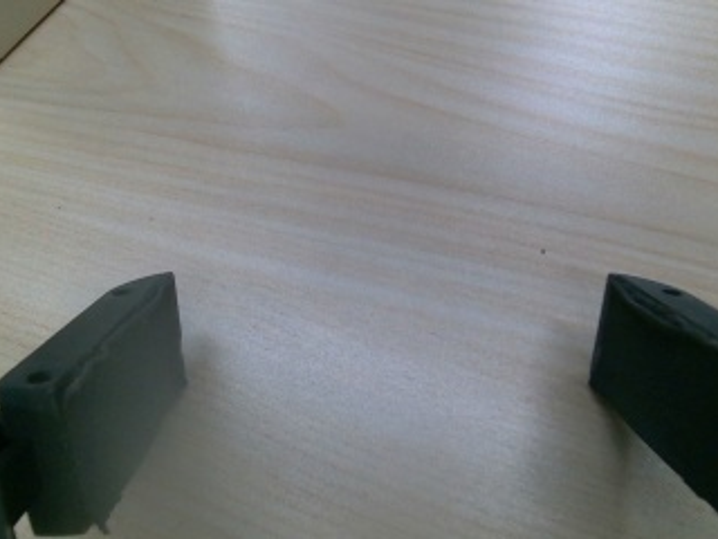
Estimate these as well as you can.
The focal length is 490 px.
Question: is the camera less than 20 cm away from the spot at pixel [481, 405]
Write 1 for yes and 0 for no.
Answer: 1

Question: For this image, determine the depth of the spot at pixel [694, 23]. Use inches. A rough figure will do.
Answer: Approximately 7 in.

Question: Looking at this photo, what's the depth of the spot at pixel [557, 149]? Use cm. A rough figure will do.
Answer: Approximately 14 cm.

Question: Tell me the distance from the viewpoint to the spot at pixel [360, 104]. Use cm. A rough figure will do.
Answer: Approximately 15 cm.

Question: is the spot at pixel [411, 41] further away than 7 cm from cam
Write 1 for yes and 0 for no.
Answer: 1

